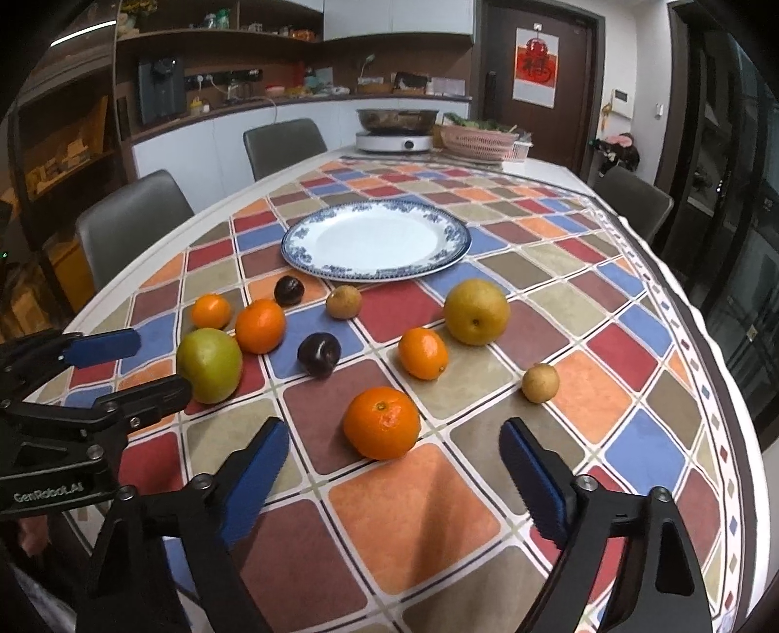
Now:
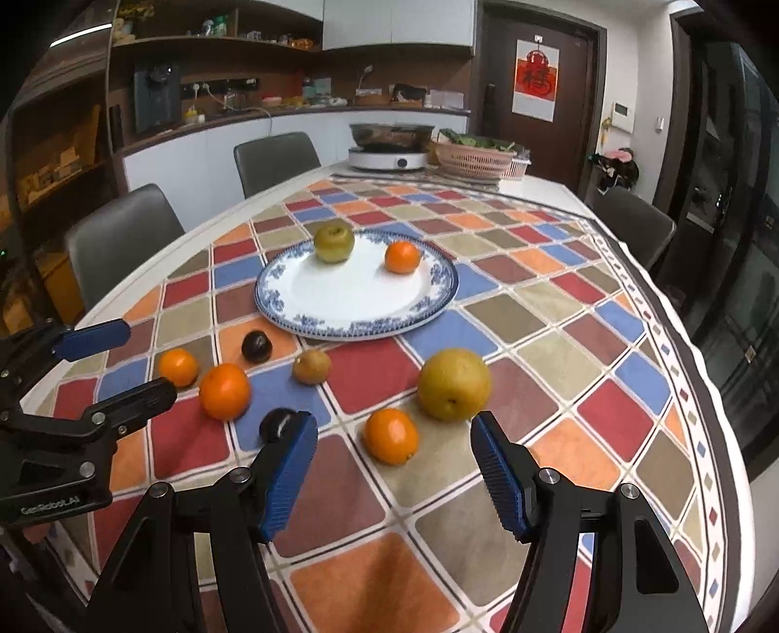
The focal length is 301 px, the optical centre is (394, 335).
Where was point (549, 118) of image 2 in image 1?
[550, 104]
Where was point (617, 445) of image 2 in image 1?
[626, 377]
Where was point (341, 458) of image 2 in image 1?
[375, 378]
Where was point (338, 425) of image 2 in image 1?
[370, 351]
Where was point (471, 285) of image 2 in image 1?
[482, 244]
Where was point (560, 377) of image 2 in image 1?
[568, 317]
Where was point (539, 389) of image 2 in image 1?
[550, 326]
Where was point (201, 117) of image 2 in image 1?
[206, 107]
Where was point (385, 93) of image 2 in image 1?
[387, 82]
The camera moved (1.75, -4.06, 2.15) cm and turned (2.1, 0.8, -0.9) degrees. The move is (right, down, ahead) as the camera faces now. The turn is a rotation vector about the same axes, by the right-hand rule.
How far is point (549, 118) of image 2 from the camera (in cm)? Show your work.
Same point in image 1: (550, 104)
Lens distortion: too large to triangulate
Depth ≈ 159.4 cm
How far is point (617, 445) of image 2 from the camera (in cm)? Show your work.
Same point in image 1: (626, 377)
Lens distortion: too large to triangulate
Depth ≈ 17.3 cm
